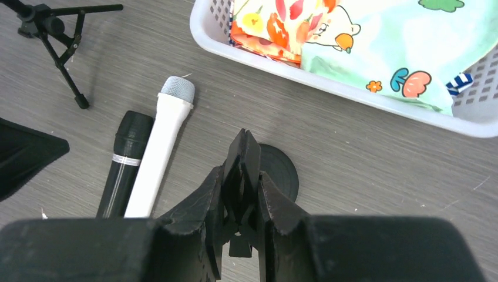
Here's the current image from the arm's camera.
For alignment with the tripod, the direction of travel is left.
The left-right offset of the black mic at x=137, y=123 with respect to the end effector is 5.6 in left.
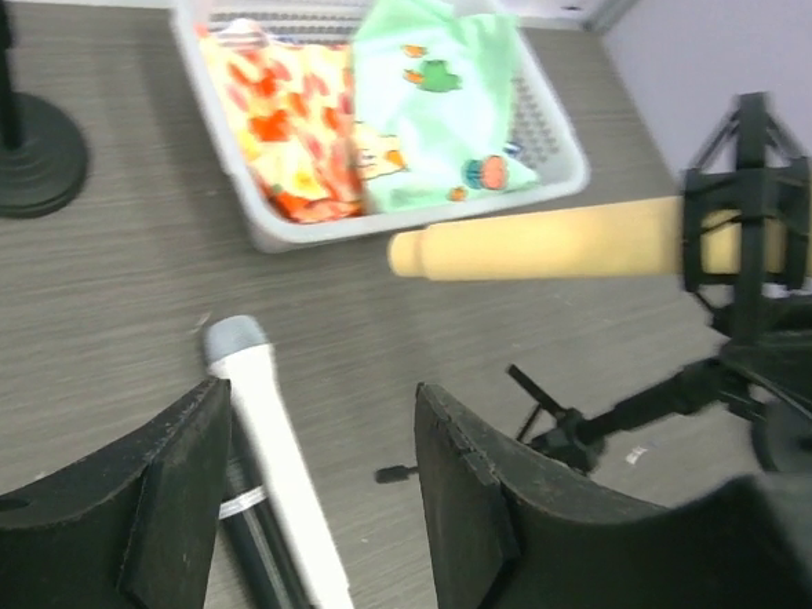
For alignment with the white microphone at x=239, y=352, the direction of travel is left.
